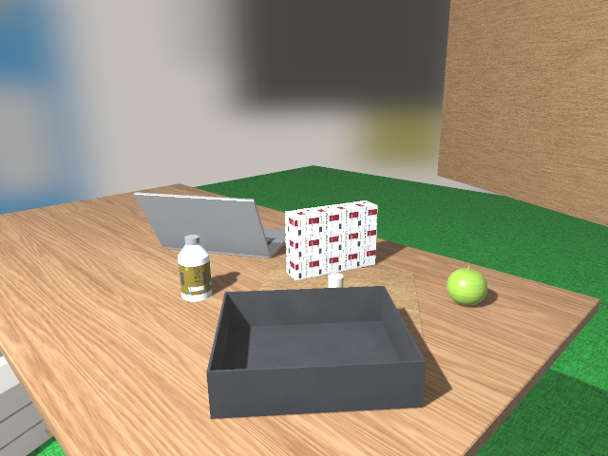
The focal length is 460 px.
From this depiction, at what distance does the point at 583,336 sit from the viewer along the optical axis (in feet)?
7.749

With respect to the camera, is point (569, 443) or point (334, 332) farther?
point (569, 443)

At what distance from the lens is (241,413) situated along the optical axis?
63.7 cm

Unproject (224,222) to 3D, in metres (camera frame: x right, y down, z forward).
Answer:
(-0.200, -0.013, 1.156)

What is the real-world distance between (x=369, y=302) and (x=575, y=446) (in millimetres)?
1326

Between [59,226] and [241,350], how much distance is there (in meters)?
1.035

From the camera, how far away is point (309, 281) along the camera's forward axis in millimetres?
1073

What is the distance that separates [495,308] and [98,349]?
768mm

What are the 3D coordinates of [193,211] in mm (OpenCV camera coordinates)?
(-278, -42, 1152)

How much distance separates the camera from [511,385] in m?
0.702

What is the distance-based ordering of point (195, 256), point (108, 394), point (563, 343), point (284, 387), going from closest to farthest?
1. point (284, 387)
2. point (108, 394)
3. point (563, 343)
4. point (195, 256)

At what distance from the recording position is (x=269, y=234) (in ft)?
4.532

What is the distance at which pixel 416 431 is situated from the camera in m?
0.611

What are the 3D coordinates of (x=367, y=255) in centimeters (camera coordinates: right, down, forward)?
(15.8, 6.8, 114.8)

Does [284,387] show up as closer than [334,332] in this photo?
Yes

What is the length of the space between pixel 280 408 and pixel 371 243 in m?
0.584

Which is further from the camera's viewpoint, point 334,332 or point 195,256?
point 195,256

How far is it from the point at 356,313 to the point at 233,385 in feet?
1.071

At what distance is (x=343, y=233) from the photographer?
1099 mm

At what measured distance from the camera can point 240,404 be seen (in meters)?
0.633

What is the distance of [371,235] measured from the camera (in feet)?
3.731

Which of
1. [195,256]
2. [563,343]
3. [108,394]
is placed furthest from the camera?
[195,256]

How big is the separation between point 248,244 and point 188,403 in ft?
1.868
